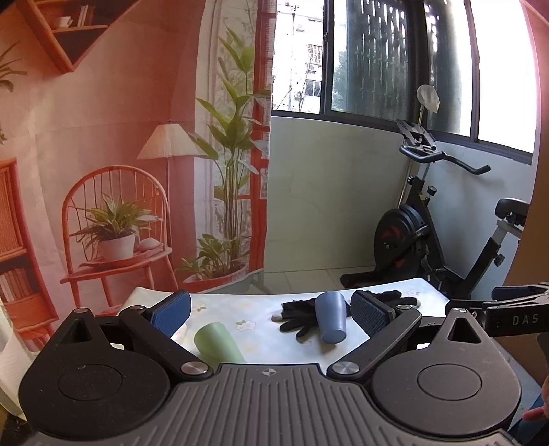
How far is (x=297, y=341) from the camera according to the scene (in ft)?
1.629

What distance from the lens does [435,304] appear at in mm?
599

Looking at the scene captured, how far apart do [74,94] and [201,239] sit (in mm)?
747

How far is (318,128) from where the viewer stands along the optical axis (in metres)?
1.359

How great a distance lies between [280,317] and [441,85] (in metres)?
1.848

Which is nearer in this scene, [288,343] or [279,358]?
[279,358]

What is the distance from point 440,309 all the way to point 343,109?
4.434ft

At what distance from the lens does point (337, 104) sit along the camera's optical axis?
4.768 feet

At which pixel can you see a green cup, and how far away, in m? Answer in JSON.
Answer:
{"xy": [215, 345], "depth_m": 0.402}

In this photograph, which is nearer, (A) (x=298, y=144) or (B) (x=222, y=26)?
(B) (x=222, y=26)

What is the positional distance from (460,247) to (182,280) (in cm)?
142.9

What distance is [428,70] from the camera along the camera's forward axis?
136.2cm

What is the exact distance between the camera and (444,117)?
4.322 feet

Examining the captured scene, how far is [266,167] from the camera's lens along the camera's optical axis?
1.148 meters

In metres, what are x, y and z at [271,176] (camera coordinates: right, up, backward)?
(0.004, 0.308, -1.408)

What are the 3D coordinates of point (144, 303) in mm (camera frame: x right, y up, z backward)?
(-315, -180, -572)

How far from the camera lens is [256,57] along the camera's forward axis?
0.908m

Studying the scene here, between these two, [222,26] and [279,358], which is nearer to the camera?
[279,358]
